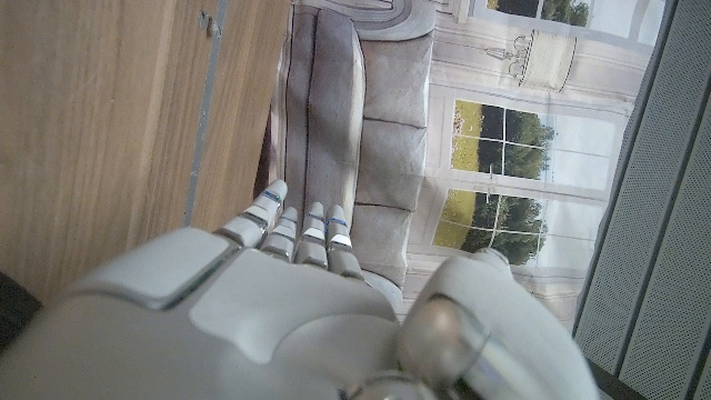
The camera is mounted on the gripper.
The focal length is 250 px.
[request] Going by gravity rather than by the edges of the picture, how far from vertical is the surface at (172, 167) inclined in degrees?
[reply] approximately 90°
